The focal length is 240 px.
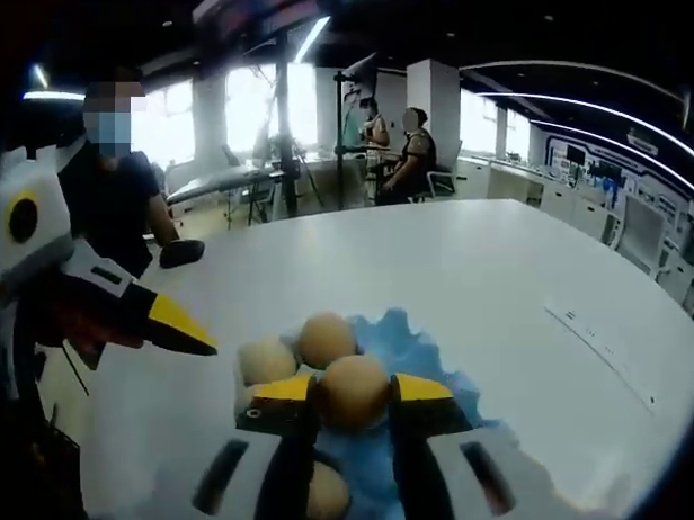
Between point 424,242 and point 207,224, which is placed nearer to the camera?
point 424,242

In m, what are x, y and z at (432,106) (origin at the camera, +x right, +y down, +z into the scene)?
(1.432, -2.656, 3.263)

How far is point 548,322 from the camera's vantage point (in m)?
0.207

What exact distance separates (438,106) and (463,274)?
4.283 meters

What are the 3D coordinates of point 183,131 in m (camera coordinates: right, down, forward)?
(-2.929, -2.312, 3.010)

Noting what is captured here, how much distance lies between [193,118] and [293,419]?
186.86 inches

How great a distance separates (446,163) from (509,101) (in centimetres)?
524.7

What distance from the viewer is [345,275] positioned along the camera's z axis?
31.8cm

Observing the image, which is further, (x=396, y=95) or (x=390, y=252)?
(x=396, y=95)

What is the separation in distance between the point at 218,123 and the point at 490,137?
233.36 inches

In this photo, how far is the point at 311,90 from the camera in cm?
352.6

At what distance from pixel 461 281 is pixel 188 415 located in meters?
0.344

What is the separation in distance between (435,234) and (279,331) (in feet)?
1.123

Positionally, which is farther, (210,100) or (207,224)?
(210,100)

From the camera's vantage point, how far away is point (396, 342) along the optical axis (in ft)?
0.598

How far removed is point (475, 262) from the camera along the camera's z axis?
339 mm

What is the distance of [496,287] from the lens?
10.97 inches

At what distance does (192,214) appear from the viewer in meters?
3.321

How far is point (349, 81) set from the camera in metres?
1.440

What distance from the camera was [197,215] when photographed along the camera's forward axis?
322.2cm

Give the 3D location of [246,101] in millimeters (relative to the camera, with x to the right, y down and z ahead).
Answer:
(-1778, -2775, 3202)

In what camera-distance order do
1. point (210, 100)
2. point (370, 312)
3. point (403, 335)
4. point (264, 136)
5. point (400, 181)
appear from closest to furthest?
point (403, 335) < point (370, 312) < point (264, 136) < point (400, 181) < point (210, 100)

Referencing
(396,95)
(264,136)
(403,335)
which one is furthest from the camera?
(396,95)
